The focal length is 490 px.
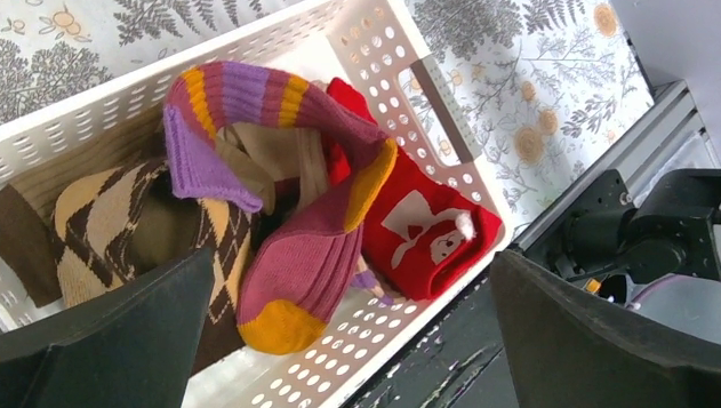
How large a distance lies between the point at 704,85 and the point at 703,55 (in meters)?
0.04

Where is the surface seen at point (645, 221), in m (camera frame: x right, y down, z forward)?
(0.231, 0.014, 0.397)

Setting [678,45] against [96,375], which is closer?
[96,375]

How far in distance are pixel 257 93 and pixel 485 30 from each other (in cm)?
31.4

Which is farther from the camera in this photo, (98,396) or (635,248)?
(635,248)

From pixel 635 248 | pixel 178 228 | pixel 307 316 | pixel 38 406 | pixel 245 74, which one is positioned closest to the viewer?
pixel 38 406

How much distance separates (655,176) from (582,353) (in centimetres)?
59.3

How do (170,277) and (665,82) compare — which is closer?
(170,277)

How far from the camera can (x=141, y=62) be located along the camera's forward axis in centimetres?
32.5

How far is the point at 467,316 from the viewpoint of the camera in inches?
17.13

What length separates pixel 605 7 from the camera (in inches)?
22.87

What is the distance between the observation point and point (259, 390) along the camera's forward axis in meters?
0.33

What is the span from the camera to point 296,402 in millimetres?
290

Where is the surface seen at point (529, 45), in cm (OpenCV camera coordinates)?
(17.7, -16.6, 51.0)

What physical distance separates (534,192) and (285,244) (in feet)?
0.99

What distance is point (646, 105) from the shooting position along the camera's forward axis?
1.978 feet

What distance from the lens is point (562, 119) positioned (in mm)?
523

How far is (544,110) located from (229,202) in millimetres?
377

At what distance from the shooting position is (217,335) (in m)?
0.29

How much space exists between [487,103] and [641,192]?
0.25 meters

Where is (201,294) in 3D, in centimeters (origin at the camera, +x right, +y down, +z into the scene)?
(-4.5, 2.5, 13.9)

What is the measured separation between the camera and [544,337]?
0.11 metres

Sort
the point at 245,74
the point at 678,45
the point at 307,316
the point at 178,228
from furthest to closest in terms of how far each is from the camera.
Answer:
the point at 678,45 > the point at 307,316 > the point at 178,228 > the point at 245,74
